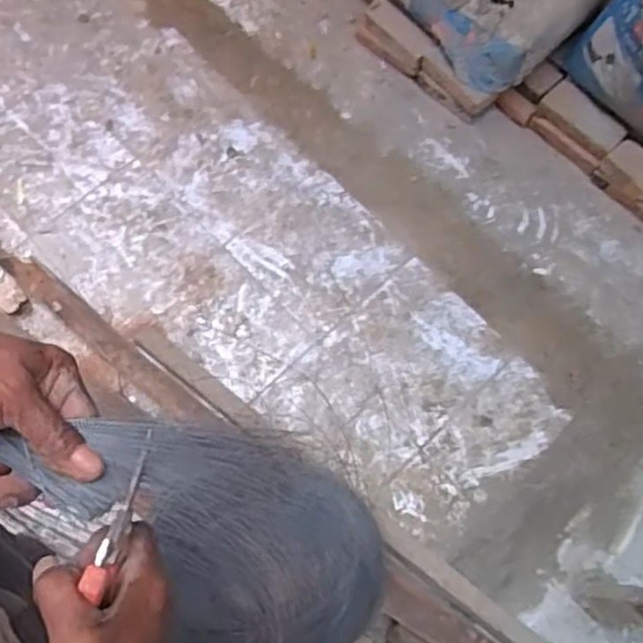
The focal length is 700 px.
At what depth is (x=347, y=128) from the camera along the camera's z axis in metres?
1.58

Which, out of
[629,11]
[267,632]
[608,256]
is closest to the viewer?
[267,632]

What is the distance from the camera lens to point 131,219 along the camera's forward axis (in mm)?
1470

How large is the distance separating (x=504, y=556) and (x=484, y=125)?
91.5cm

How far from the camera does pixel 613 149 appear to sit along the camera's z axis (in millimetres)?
1504

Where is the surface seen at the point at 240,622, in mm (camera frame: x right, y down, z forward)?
(-128, 469, 1091)

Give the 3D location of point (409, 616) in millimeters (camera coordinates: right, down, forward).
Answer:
(146, 497, 1199)

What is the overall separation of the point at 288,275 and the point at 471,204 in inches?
17.18

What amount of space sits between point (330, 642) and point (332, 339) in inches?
22.32

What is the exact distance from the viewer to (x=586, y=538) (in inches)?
52.43

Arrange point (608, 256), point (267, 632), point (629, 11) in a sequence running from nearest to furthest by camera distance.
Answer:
point (267, 632) → point (629, 11) → point (608, 256)

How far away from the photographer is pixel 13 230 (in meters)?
1.45

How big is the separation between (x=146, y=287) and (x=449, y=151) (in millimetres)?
736

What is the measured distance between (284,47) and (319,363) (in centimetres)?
75.6

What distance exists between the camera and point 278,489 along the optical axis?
3.671ft

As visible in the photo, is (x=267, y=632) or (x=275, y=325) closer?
(x=267, y=632)

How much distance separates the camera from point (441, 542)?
1.32 m

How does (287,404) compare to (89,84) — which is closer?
(287,404)

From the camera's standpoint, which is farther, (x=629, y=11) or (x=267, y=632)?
(x=629, y=11)

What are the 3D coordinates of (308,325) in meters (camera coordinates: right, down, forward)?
(-0.030, 0.008, 1.445)

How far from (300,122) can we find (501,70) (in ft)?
1.45

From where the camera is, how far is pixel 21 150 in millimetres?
1497

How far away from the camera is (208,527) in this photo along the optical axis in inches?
42.06
